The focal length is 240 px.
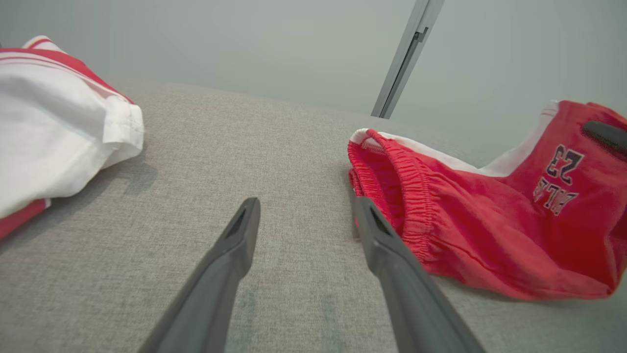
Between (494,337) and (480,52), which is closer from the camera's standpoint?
(494,337)

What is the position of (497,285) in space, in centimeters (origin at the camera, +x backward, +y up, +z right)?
(-16.3, -7.8, 12.7)

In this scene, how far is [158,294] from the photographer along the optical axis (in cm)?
13.0

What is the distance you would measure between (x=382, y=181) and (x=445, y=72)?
24.20 inches

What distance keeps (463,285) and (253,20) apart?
23.86 inches

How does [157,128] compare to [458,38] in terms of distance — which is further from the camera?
[458,38]

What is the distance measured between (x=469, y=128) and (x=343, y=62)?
0.474m

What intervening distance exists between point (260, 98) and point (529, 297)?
0.381m

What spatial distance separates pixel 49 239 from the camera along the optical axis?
0.137 meters

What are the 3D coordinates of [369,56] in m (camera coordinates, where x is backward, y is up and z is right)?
(-0.612, 0.294, 0.144)

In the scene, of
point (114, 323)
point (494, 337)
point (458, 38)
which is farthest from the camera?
point (458, 38)

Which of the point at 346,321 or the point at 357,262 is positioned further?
the point at 357,262

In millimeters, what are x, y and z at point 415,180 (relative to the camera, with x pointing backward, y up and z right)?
(-167, -6, 71)

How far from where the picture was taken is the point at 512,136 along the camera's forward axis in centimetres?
78.7

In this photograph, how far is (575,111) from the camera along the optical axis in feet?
0.679

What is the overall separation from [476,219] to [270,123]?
0.231 meters

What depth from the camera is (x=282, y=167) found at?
23.1 cm

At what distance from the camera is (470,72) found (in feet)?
2.160

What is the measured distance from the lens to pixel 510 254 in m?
0.159

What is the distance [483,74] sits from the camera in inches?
26.04

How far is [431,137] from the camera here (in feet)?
1.232

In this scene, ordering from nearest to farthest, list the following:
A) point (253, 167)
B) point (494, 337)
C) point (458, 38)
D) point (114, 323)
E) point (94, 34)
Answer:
point (114, 323) → point (494, 337) → point (253, 167) → point (94, 34) → point (458, 38)

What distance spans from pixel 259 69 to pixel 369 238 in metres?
0.610
